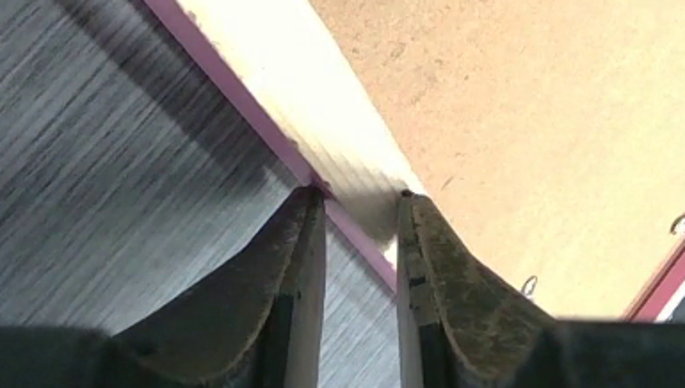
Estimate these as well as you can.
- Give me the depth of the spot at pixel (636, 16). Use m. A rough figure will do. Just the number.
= 0.20
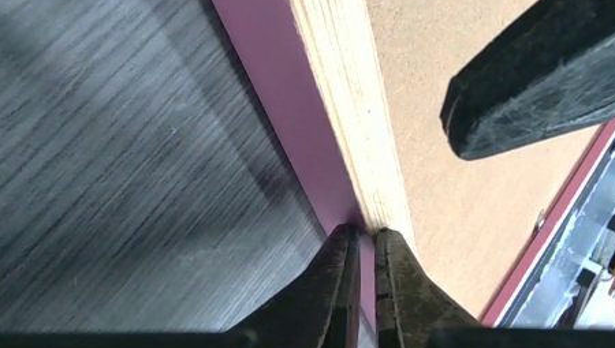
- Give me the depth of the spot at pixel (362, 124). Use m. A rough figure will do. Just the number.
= 0.11
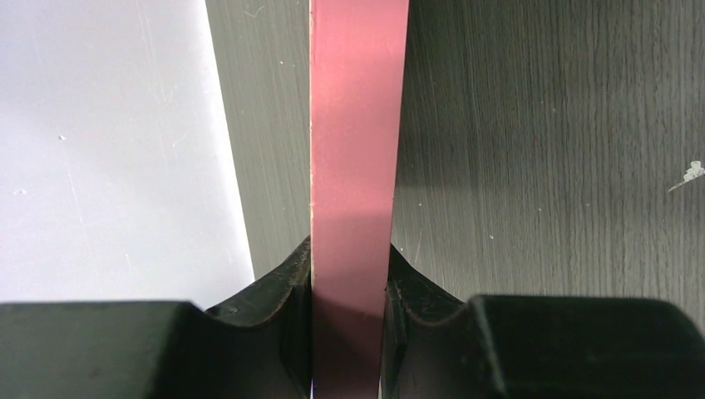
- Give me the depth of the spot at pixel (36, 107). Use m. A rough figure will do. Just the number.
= 0.49
